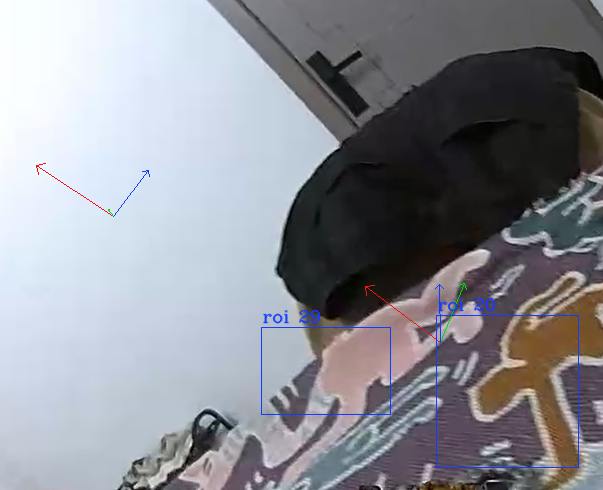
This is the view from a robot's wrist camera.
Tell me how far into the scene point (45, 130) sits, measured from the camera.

~1.86 metres

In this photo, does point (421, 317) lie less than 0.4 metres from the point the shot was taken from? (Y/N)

N

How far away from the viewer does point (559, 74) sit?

~0.64 metres

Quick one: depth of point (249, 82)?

~1.73 metres

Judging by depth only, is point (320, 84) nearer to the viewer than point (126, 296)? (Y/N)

Y

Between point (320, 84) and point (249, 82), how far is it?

~0.22 metres

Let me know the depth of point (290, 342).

~1.98 metres

